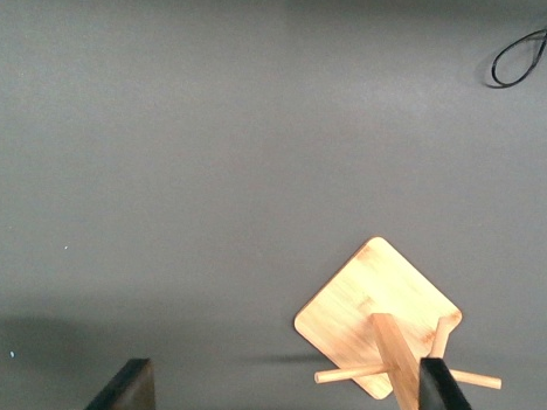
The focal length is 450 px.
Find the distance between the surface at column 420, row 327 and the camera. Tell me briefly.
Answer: Approximately 22.6 inches.
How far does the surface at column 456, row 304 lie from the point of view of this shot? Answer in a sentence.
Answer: I'd say 22.7 inches.
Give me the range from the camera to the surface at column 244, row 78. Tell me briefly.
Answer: Approximately 22.2 inches.
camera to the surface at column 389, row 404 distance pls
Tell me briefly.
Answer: Maybe 23.3 inches.
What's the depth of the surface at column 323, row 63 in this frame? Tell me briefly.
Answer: Looks like 22.0 inches.
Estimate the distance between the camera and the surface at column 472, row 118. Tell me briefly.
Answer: 21.8 inches.
